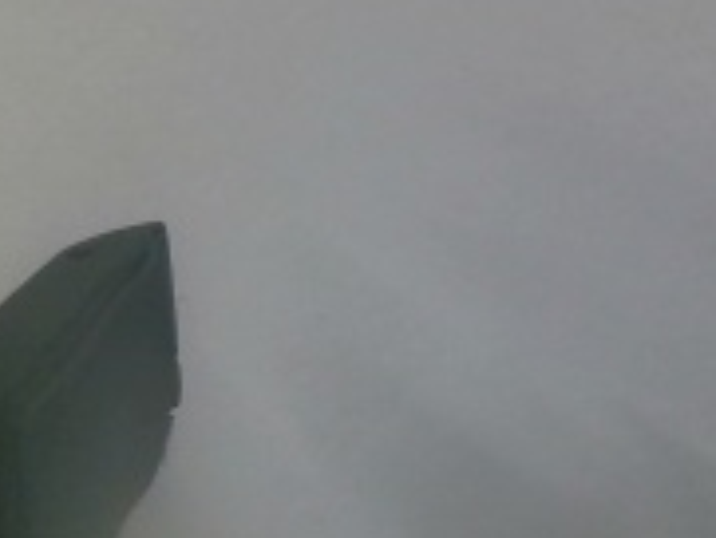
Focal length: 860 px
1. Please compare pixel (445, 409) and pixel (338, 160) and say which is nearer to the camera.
Pixel (445, 409).
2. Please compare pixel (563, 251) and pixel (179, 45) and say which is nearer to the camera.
Pixel (563, 251).
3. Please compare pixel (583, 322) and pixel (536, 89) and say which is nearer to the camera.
Pixel (583, 322).
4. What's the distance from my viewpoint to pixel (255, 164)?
6.8 in.
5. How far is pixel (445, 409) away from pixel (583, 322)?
1.1 in.
